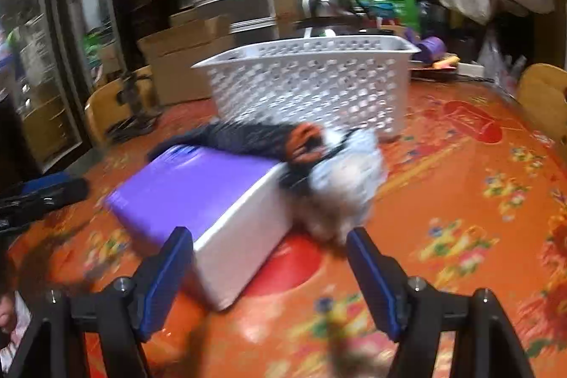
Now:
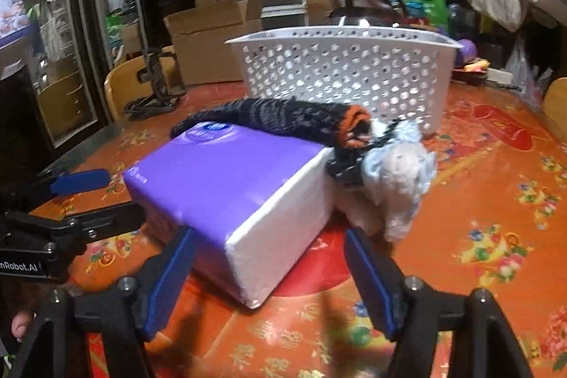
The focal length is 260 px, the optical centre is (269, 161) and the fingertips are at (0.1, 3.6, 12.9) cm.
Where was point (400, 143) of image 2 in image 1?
[350, 153]
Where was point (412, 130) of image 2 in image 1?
[367, 138]
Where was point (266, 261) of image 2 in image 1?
[230, 266]
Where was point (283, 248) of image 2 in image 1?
[246, 254]
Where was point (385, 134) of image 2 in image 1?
[340, 144]
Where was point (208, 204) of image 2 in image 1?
[177, 219]
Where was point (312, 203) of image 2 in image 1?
[270, 213]
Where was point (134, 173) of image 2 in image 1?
[117, 196]
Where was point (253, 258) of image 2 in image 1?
[218, 263]
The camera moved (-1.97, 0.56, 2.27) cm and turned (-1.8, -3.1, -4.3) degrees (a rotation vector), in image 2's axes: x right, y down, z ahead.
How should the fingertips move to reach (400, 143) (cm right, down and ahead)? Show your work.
In image 1: (350, 153)
Lens distortion: too large to triangulate
Estimated depth ≈ 15.2 cm
Right of the camera ≈ 8.4 cm
Down from the camera ≈ -1.2 cm
From the fingertips = (right, down, depth) − fingertips = (8.4, -1.2, 15.2) − (0.1, 3.6, 12.9) = (8.3, -4.8, 2.3) cm
Between the fingers? no
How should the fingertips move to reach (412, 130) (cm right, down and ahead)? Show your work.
In image 1: (367, 138)
Lens distortion: too large to triangulate
Estimated depth ≈ 19.6 cm
Right of the camera ≈ 12.2 cm
Down from the camera ≈ -2.6 cm
From the fingertips = (right, down, depth) − fingertips = (12.2, -2.6, 19.6) − (0.1, 3.6, 12.9) = (12.1, -6.2, 6.7) cm
Between the fingers? no
